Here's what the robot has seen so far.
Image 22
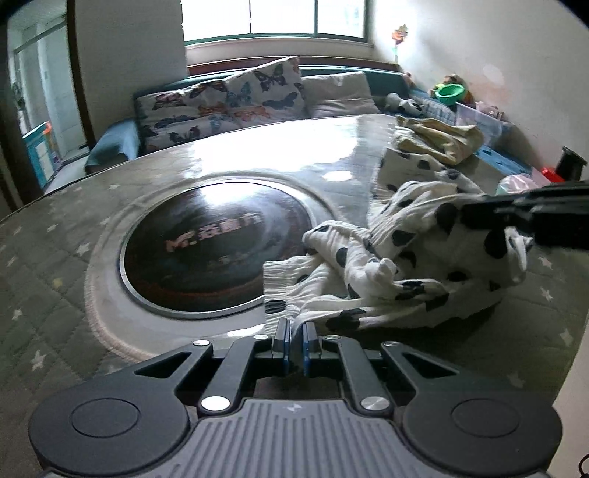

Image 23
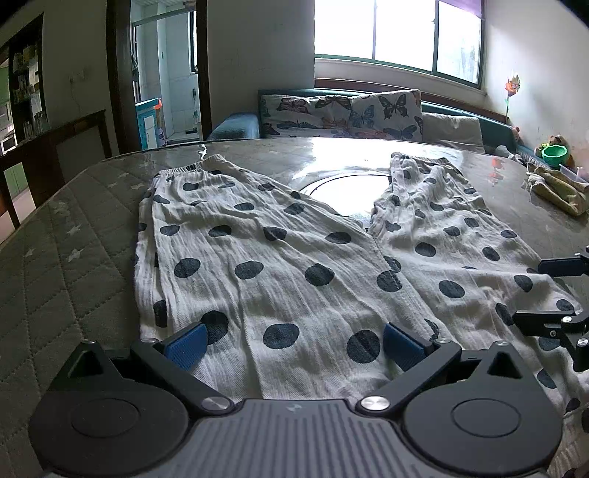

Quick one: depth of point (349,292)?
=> 0.18 meters
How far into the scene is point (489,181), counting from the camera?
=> 0.41 meters
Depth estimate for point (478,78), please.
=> 2.10 meters
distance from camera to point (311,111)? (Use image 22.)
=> 1.77 meters
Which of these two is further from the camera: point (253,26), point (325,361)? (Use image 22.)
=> point (253,26)
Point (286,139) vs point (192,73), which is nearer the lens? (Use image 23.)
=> point (286,139)
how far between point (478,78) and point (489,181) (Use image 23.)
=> 3.11 meters
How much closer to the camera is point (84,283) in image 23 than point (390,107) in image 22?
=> 1.79 meters
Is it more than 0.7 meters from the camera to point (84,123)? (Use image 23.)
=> yes
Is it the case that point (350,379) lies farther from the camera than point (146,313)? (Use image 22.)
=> no
